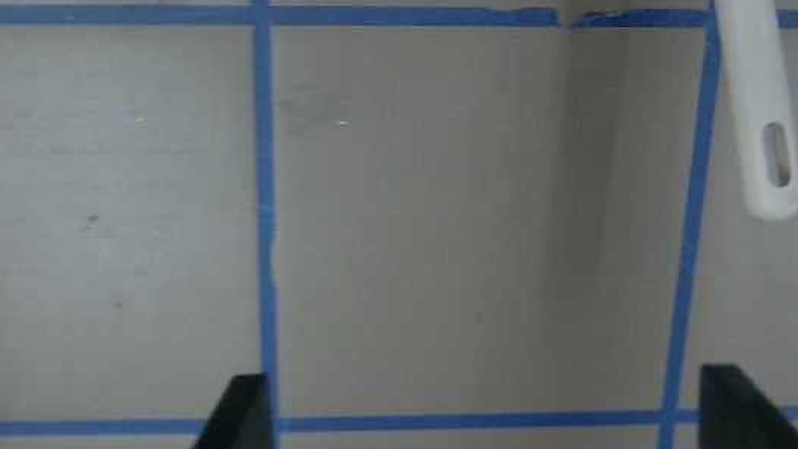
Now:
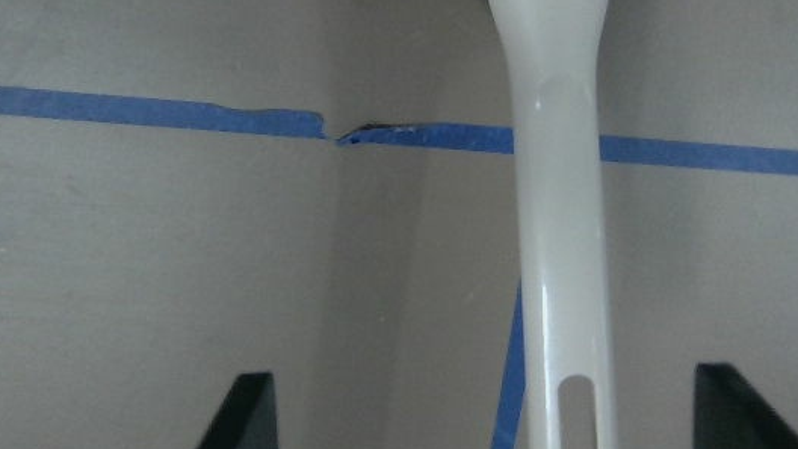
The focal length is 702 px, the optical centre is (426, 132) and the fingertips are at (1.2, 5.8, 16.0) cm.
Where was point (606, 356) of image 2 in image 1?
[790, 114]
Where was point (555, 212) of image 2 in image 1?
[746, 26]
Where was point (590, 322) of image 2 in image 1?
[776, 92]
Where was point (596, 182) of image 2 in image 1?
[772, 5]
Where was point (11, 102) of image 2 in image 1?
[354, 16]
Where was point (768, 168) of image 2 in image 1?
out of view
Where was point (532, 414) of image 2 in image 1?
[741, 155]
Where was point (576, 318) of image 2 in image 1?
[768, 89]
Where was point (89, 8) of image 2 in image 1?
out of view
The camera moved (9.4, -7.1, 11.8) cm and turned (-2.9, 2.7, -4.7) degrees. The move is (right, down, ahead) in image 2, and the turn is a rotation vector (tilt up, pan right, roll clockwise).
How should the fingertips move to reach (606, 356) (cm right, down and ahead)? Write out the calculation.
Match in image 1: (790, 114)
Lens distortion: small
With the camera's turn undone = (790, 114) rotated by (2.9, -2.7, 4.7) degrees = (751, 107)
Shift in y = 107 - 356 = -249 px
Pixels from centre = 107 - 132 = -25 px
Depth = (focal length * move down - pixels from centre * move ahead) / shift = (702 * (-7.1) - (-25) * 11.8) / (-249) = (-4984.2 - (-295)) / (-249) = -4689.2 / (-249) = 18.8 cm
Right of the camera = (x - centre x) * depth / focal length = (606 - 426) * 18.8 / 702 = 4.8 cm
Down from the camera = (y - centre y) * depth / focal length = (356 - 132) * 18.8 / 702 = 6.0 cm
From the fingertips = (right, down, depth) - fingertips = (4.8, 6.0, 18.8) - (1.2, 5.8, 16.0) = (3.6, 0.2, 2.8) cm
Would the fingertips close on that exact spot? no
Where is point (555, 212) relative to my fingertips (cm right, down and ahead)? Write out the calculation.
Match in image 1: (746, 26)
Lens distortion: small
With the camera's turn undone = (746, 26) rotated by (2.9, -2.7, 4.7) degrees = (718, 17)
Shift in y = 17 - 212 = -195 px
Pixels from centre = 17 - 132 = -115 px
Depth = (focal length * move down - pixels from centre * move ahead) / shift = (702 * (-7.1) - (-115) * 11.8) / (-195) = (-4984.2 - (-1357)) / (-195) = -3627.2 / (-195) = 18.6 cm
Right of the camera = (x - centre x) * depth / focal length = (555 - 426) * 18.6 / 702 = 3.4 cm
Down from the camera = (y - centre y) * depth / focal length = (212 - 132) * 18.6 / 702 = 2.1 cm
From the fingertips = (right, down, depth) - fingertips = (3.4, 2.1, 18.6) - (1.2, 5.8, 16.0) = (2.2, -3.7, 2.6) cm
Would the fingertips close on that exact spot? no
